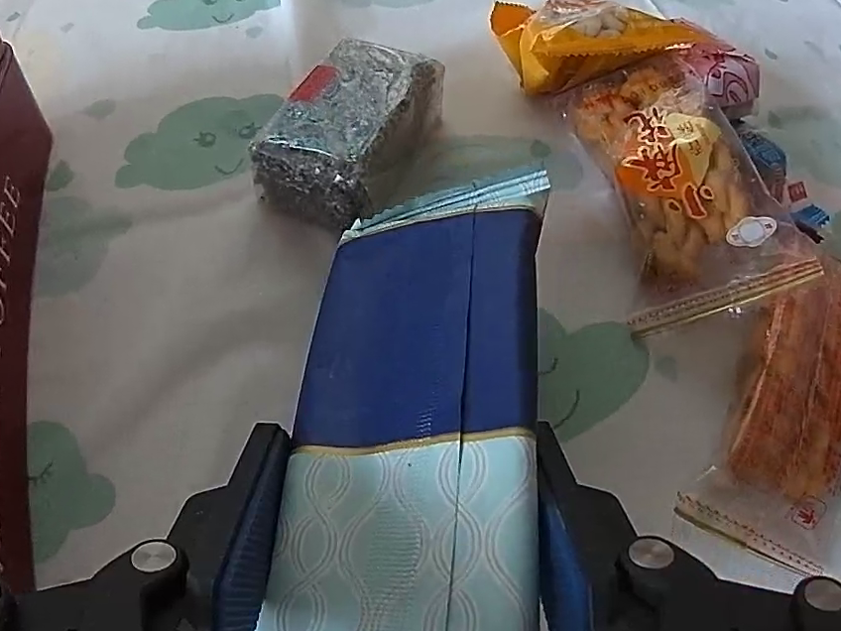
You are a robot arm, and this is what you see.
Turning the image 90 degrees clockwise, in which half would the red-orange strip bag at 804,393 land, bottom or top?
bottom
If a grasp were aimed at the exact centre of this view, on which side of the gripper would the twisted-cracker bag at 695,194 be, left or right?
right
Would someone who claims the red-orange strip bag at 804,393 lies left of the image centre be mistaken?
yes
